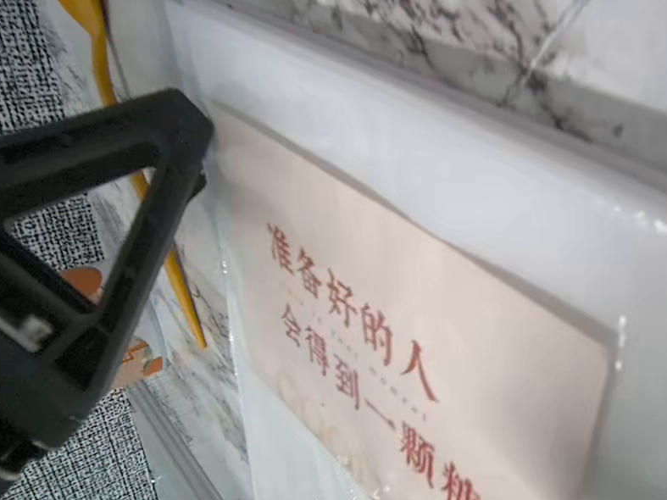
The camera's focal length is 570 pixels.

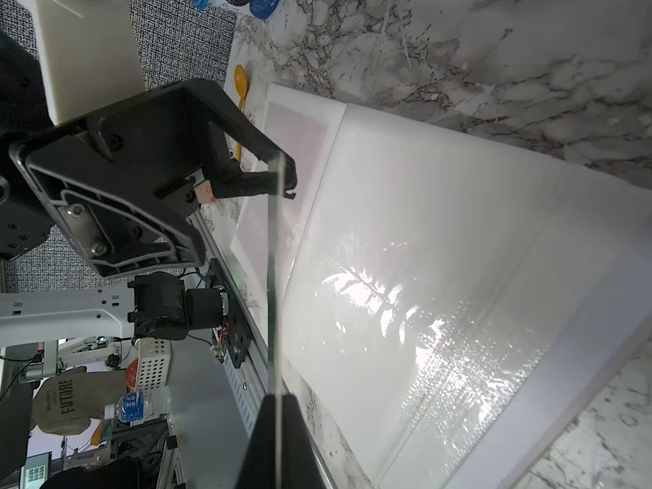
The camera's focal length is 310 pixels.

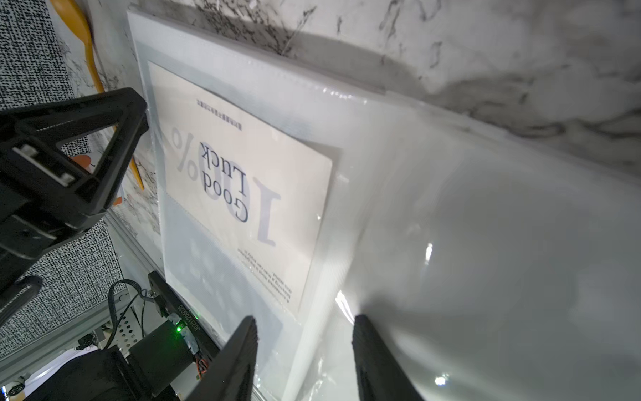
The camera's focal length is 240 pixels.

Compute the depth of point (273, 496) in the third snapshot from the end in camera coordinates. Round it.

Roughly 27cm.

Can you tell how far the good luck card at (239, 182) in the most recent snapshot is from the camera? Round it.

Roughly 12cm.

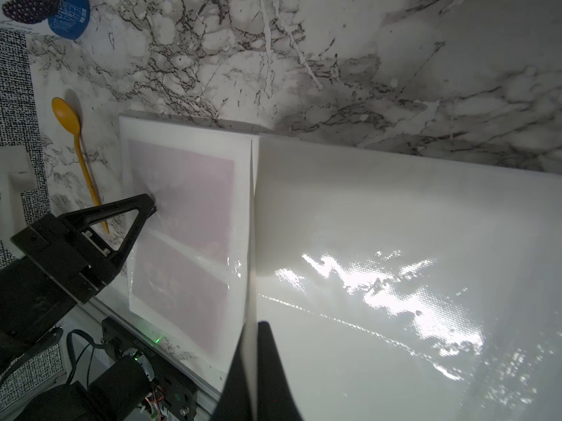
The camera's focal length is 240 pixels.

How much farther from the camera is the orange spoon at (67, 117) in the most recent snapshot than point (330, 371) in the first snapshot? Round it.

12cm.

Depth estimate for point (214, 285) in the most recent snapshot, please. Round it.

Roughly 23cm.

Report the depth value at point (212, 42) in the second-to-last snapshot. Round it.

Roughly 11cm.

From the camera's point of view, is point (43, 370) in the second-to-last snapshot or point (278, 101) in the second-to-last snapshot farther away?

Point (43, 370) in the second-to-last snapshot.

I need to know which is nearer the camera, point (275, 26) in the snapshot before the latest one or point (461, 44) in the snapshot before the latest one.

Point (461, 44) in the snapshot before the latest one.

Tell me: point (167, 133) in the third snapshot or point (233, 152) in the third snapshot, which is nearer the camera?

Point (233, 152) in the third snapshot.

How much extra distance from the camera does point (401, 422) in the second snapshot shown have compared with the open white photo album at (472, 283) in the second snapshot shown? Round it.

Roughly 3cm.

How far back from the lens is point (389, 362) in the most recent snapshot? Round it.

Roughly 18cm.

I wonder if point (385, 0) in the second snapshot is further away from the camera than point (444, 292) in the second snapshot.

Yes.

